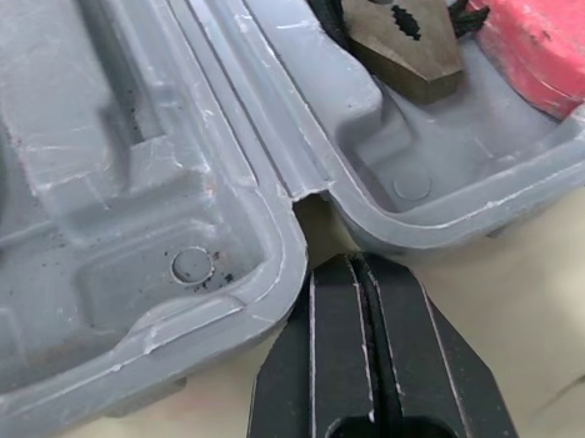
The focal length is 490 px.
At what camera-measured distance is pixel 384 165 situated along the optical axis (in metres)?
0.104

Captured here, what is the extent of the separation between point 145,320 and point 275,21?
0.219ft

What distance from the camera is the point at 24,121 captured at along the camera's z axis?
9.5 cm

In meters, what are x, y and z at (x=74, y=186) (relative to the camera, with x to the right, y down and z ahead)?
(-0.039, -0.006, 0.090)

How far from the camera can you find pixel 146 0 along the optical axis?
106mm

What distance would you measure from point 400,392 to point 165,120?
0.069 m

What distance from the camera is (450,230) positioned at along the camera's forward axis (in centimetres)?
7.9

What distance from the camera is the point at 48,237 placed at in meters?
0.096

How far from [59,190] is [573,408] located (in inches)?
4.08

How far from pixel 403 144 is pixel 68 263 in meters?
0.072

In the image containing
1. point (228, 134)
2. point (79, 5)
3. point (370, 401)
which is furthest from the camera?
point (79, 5)

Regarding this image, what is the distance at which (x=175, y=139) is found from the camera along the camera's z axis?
0.321 ft

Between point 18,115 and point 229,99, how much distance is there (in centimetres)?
4.1

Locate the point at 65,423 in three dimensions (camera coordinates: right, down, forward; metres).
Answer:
(-0.032, 0.029, 0.068)

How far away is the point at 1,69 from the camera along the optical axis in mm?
102

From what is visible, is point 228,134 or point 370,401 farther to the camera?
point 228,134

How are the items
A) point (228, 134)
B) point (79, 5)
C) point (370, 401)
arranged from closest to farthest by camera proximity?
point (370, 401) < point (228, 134) < point (79, 5)

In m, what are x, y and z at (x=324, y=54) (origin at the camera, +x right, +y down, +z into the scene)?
(0.006, -0.033, 0.101)

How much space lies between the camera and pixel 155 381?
2.76 inches

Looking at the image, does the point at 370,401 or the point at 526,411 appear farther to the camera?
the point at 526,411

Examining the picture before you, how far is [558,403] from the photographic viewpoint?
3.54 inches

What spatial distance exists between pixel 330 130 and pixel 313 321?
3.8 centimetres

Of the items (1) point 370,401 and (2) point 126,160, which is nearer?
(1) point 370,401
